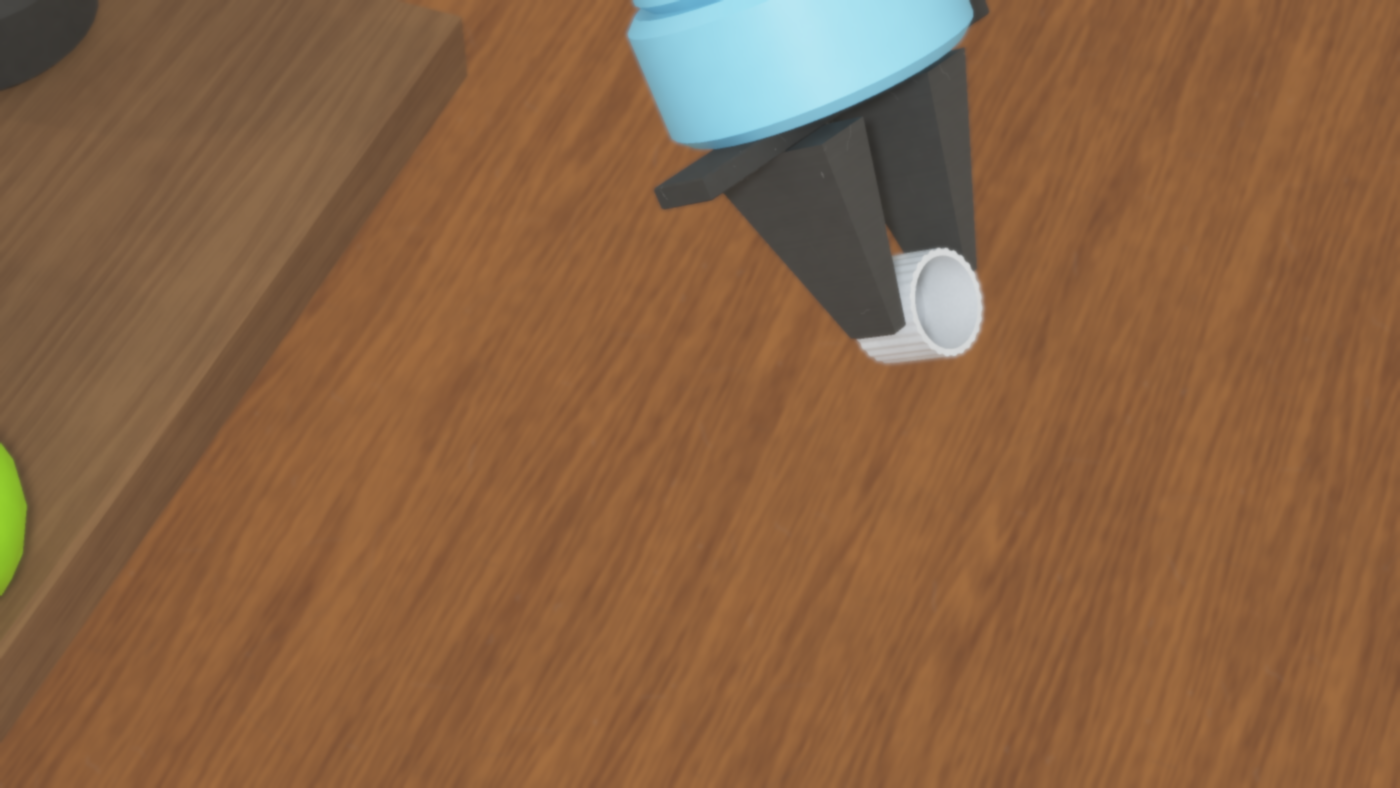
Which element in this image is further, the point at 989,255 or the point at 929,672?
the point at 989,255

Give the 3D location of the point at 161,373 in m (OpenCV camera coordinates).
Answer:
(-0.160, -0.006, 0.768)

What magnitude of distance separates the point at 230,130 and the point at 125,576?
96.7cm

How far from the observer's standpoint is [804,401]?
186.0 cm

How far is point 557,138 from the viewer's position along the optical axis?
205.6 cm

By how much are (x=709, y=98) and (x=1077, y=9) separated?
5.233 ft

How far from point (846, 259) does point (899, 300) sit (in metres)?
0.019

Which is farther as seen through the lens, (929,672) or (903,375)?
(903,375)

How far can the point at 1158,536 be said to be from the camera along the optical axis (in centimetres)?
177.1

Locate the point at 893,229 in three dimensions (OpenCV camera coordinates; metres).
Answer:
(0.050, -0.043, 0.673)

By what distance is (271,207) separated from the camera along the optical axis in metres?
0.817

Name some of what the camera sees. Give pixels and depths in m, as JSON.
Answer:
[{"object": "cap", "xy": [931, 308], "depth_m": 0.674}]

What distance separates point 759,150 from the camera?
24.22 inches

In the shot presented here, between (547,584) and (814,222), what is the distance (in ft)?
3.725

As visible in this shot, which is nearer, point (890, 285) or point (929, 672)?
point (890, 285)

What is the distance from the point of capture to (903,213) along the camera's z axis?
66.8 cm

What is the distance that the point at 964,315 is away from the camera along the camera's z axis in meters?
0.665

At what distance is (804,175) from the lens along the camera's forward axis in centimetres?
62.3
